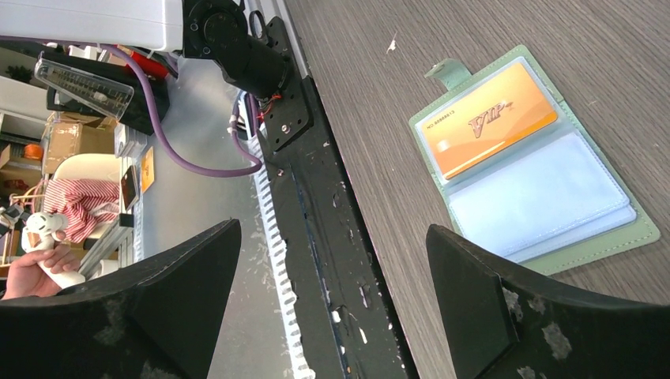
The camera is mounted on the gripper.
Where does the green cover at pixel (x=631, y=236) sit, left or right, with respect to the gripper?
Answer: right
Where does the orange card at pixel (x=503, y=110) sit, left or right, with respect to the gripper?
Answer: right
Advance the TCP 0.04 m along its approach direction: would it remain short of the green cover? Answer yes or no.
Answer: no
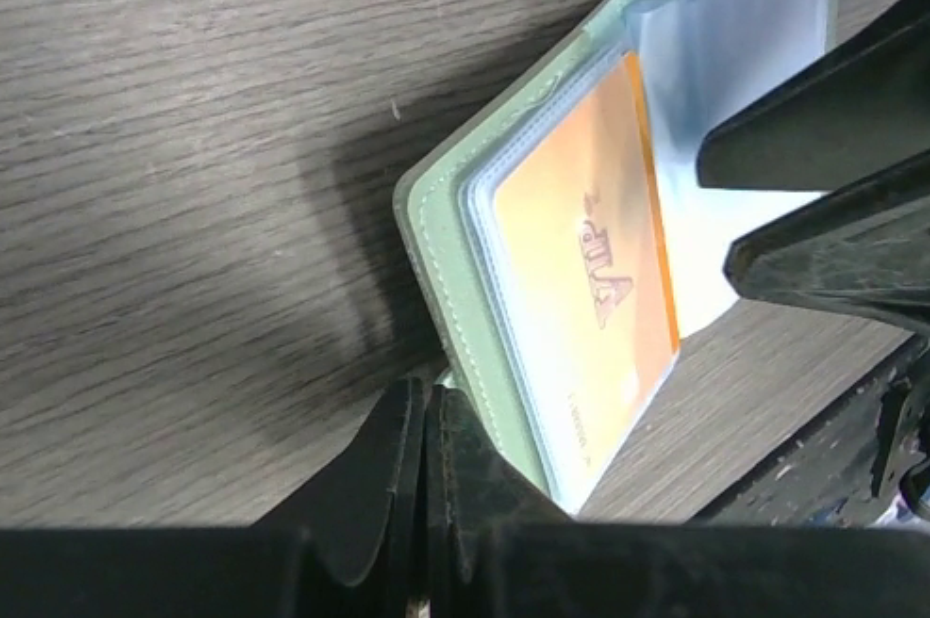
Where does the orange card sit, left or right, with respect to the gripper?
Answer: right
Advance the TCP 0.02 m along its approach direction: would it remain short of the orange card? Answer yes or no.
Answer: yes
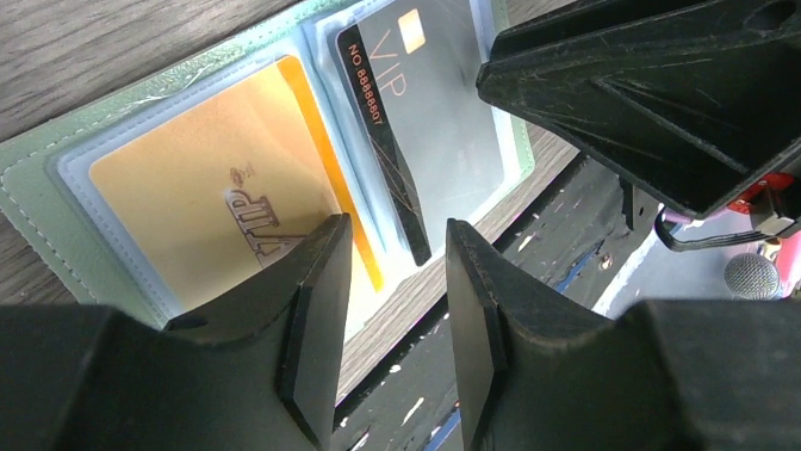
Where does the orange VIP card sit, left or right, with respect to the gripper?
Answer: left
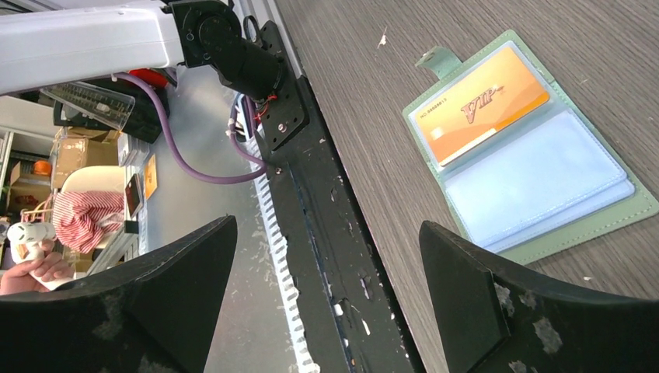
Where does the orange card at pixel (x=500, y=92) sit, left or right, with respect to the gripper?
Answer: right
